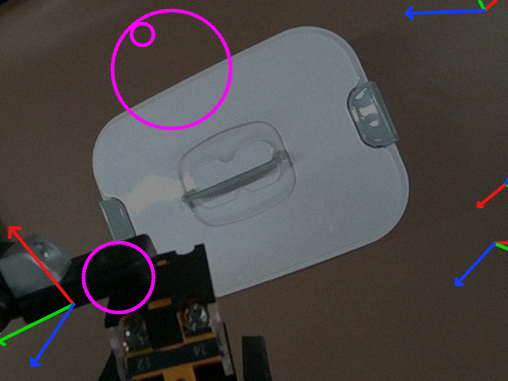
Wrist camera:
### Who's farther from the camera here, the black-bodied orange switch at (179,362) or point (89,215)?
point (89,215)

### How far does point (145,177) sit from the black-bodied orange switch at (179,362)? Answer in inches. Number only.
17.7

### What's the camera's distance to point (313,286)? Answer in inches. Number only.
26.2

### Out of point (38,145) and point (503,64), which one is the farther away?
point (38,145)

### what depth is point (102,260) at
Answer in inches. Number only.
5.0

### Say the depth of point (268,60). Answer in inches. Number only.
19.7

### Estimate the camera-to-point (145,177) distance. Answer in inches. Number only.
21.3

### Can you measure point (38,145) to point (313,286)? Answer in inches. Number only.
19.1

